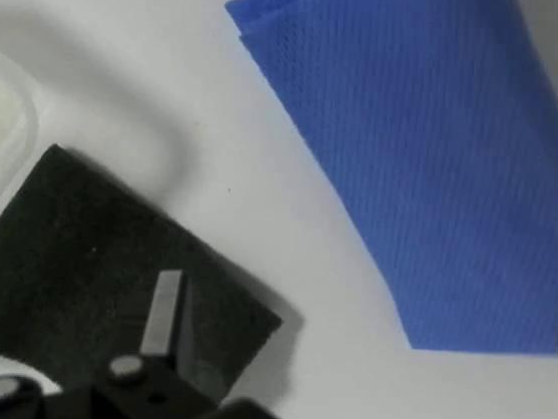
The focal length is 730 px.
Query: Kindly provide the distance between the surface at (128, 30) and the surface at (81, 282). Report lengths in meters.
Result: roughly 0.124 m
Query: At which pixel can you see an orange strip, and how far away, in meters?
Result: can't see any orange strip
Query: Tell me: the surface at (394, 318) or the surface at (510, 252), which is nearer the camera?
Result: the surface at (510, 252)
